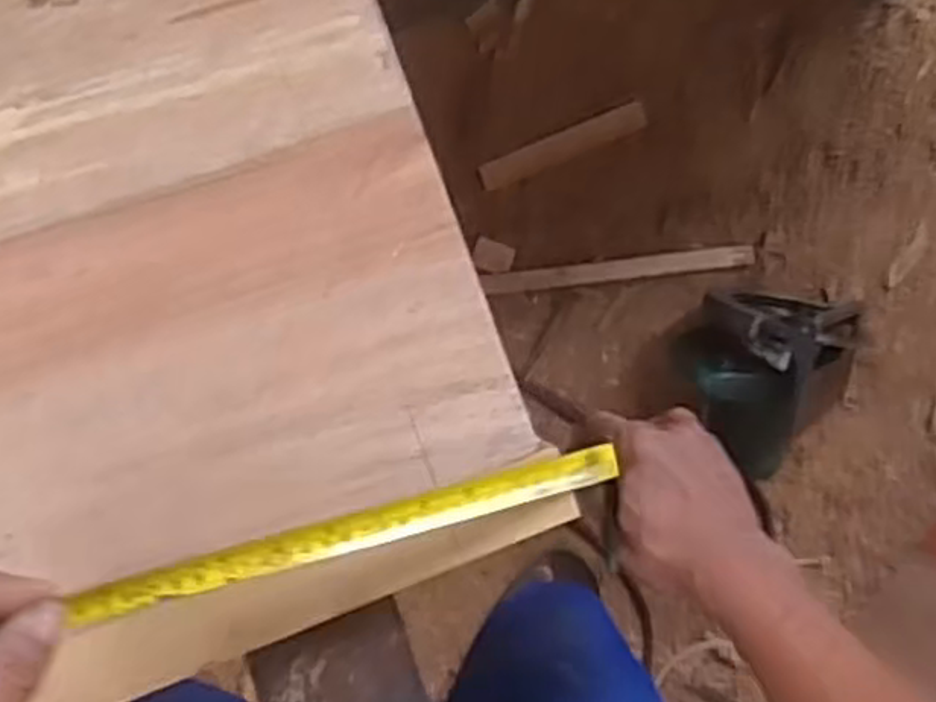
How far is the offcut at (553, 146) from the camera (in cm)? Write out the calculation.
Opposite edges: (481, 181), (645, 111)
Actual size: about 21.3 cm
Size in the image = sqrt((645 - 481)^2 + (181 - 111)^2) = 178 px
Focal length: about 1020 px
Distance = focal length * actual size / size in the image = 1020 * 21.3 / 178 = 122.1 cm
